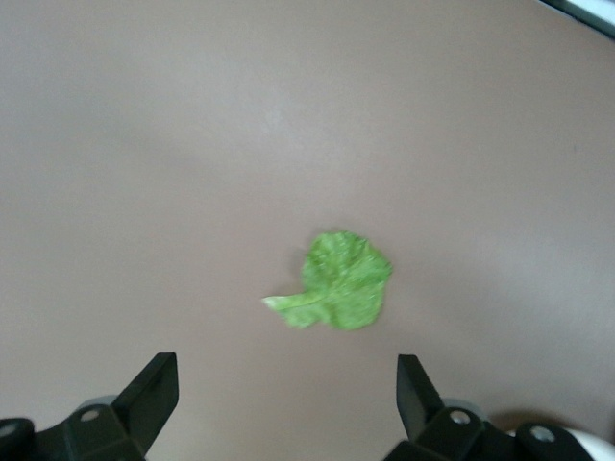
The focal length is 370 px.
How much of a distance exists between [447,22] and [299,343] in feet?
1.448

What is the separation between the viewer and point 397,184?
1.524 feet

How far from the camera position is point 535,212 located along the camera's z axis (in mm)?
444

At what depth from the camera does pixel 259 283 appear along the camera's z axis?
50.4 centimetres

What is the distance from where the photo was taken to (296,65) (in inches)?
18.38

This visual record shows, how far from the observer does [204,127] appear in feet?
1.615

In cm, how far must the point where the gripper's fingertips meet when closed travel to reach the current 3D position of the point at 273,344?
36.0

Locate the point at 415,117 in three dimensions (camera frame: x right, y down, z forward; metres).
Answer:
(0.128, -0.143, 0.453)

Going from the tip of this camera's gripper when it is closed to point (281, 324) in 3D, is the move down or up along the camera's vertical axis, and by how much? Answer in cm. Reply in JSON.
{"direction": "down", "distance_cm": 5.9}

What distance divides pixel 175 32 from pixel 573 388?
2.235 ft

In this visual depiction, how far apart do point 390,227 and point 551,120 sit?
0.222 metres

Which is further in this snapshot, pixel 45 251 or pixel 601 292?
pixel 45 251

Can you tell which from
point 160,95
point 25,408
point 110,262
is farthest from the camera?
point 25,408

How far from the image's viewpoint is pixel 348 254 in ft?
1.562

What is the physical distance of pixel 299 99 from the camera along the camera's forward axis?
471 mm

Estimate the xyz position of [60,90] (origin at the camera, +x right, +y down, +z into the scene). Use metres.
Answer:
(-0.351, -0.202, 0.517)

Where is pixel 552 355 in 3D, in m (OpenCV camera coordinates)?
(0.300, 0.151, 0.459)

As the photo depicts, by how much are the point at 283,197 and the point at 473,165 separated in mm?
237

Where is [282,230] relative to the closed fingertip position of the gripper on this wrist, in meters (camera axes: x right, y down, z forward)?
(-0.026, -0.068, 0.327)

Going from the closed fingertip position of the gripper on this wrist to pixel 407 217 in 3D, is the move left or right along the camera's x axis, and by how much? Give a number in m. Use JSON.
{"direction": "right", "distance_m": 0.132}

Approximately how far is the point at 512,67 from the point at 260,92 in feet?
0.997

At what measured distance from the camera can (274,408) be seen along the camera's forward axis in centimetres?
52.0

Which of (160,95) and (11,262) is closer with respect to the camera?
(160,95)

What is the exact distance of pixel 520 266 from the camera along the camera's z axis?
0.453 m

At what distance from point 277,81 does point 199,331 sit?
0.356 m

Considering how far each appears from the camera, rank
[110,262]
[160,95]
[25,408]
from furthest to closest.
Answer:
[25,408] > [110,262] > [160,95]
